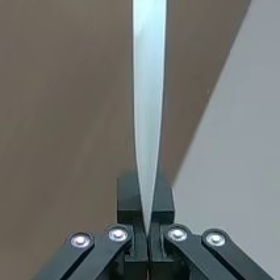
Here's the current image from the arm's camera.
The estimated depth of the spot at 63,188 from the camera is 0.433 m.
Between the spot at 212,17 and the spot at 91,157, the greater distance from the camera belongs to the spot at 212,17.
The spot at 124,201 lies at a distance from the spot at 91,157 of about 0.280 m.
